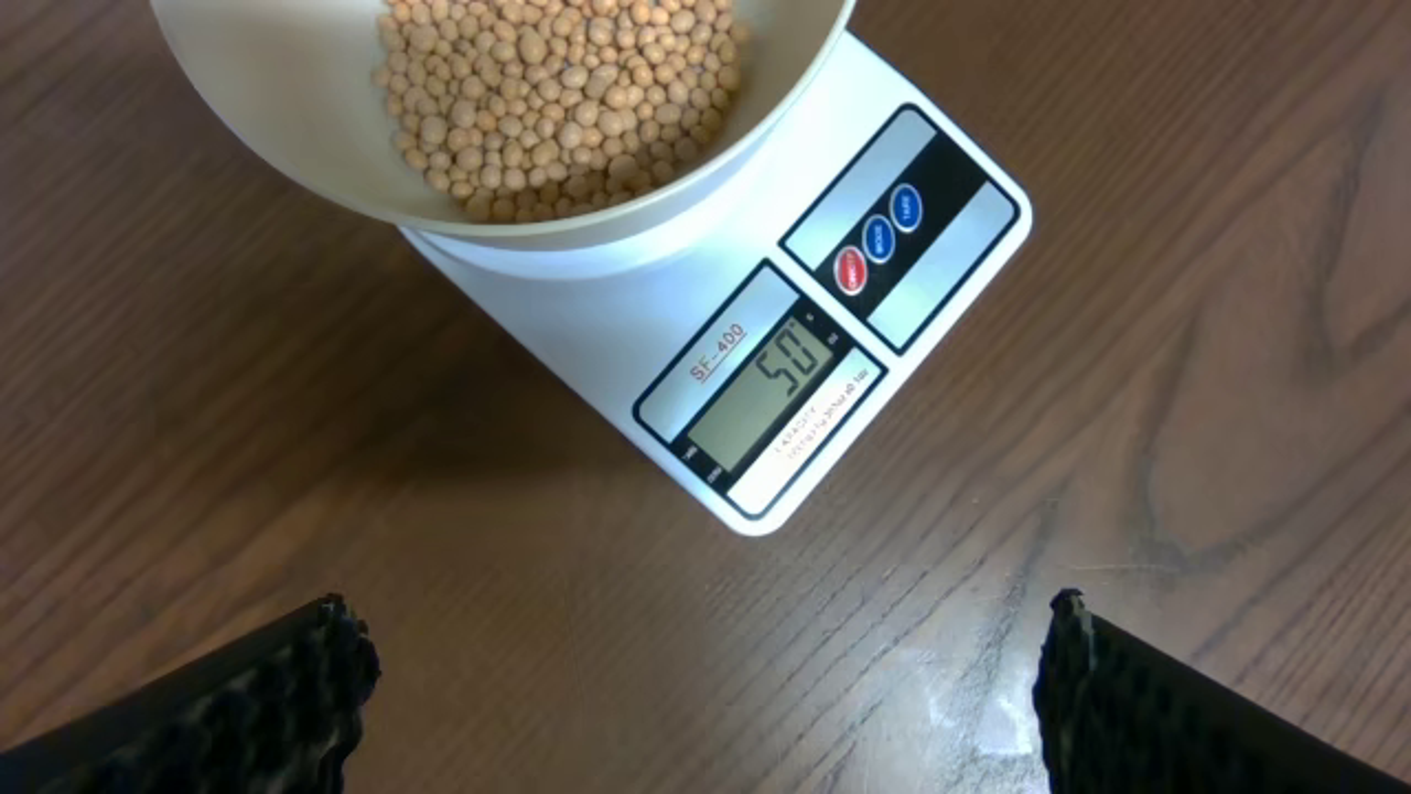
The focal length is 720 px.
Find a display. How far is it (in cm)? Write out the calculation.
Pixel: (785, 367)
Edges: (709, 454), (815, 335)
Size in the image = √((815 − 709)² + (454 − 335)²) = 159 px
Actual size ≈ 5.3 cm
Depth = focal length × actual size / size in the image = 720 × 5.3 / 159 = 24.0 cm
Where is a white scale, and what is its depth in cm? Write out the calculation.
Pixel: (737, 349)
Edges: (578, 394), (877, 57)
Size in the image = √((877 − 578)² + (394 − 57)²) = 451 px
Actual size ≈ 15.4 cm
Depth = focal length × actual size / size in the image = 720 × 15.4 / 451 = 24.6 cm
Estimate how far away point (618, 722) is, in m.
0.242
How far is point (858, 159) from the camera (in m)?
0.243
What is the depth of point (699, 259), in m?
0.238
